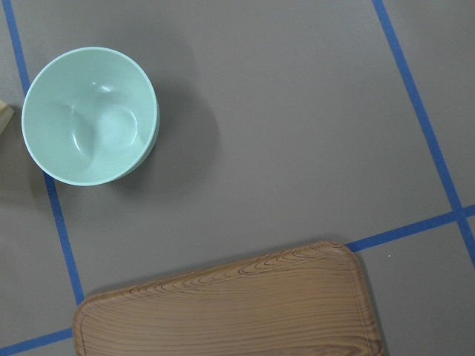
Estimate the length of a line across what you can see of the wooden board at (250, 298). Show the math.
Physical span ≈ 28.3 cm
Edge pixels: (87, 298), (368, 298)
Apparent span = 368 − 87 = 281 px
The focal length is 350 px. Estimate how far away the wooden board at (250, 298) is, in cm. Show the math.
Distance from the camera = focal length × physical span ÷ apparent span = 350 × 28.3 ÷ 281 = 35.2 cm
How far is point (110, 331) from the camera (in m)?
0.350
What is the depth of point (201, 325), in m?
0.341
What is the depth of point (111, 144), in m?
0.372
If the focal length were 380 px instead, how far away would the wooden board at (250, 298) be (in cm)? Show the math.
Distance from the camera = focal length × physical span ÷ apparent span = 380 × 28.3 ÷ 281 = 38.3 cm
